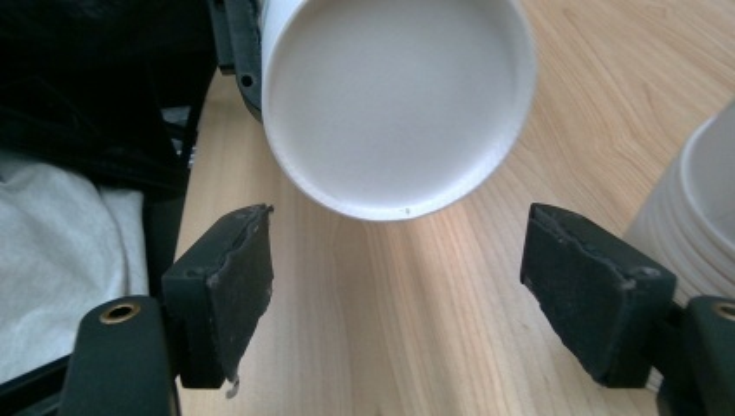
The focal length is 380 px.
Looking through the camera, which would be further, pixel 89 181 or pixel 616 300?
pixel 89 181

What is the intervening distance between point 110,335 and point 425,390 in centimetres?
15.7

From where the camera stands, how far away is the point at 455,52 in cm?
7.6

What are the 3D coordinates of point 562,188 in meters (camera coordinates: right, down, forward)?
(0.120, -0.012, 0.231)

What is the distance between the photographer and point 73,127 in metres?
0.337

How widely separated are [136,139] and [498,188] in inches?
13.50

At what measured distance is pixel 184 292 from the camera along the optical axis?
66 millimetres

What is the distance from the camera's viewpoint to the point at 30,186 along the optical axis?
29.3 cm

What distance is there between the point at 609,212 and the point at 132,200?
366mm

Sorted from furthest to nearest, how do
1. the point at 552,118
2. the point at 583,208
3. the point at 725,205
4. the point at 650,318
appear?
the point at 552,118 > the point at 583,208 > the point at 725,205 > the point at 650,318

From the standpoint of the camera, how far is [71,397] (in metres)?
0.048

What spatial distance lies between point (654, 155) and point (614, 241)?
7.99 inches

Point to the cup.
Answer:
(394, 104)

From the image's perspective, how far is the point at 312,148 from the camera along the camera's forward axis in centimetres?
8.5

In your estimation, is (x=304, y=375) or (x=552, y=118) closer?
(x=304, y=375)

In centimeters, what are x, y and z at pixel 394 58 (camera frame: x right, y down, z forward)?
(0.6, -3.1, 7.7)

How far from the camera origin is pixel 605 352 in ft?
0.228

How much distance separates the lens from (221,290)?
69mm
